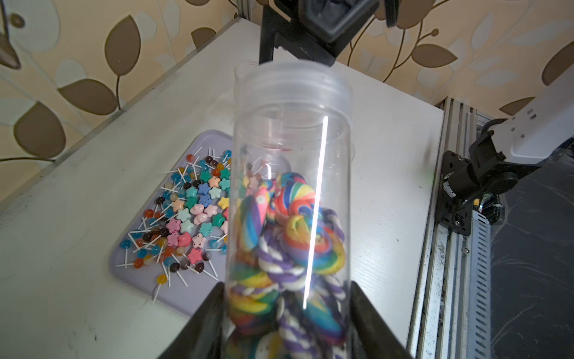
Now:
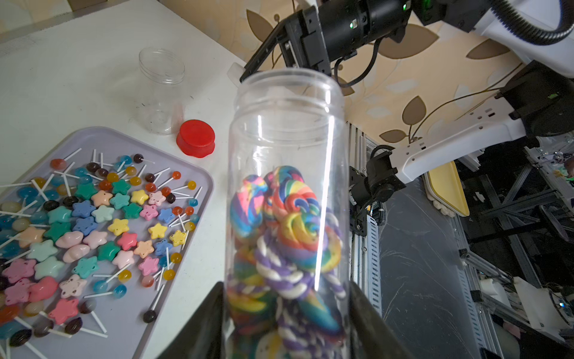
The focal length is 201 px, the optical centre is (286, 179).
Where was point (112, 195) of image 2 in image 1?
[220, 179]
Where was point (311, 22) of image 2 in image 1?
moved
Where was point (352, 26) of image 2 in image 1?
moved
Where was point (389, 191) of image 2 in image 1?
[509, 181]
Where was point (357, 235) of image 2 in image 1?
[455, 233]
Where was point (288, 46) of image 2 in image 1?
moved
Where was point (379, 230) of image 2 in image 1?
[492, 230]
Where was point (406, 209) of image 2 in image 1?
[546, 207]
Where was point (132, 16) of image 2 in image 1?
[231, 40]
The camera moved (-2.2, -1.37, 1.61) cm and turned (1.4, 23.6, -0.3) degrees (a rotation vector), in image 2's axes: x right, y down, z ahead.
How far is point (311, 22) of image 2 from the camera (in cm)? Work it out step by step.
In image 1: it moved, so can't triangulate
Depth ≈ 21.0 cm
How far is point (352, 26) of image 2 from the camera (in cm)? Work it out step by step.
In image 1: it moved, so can't triangulate
Depth ≈ 22.9 cm
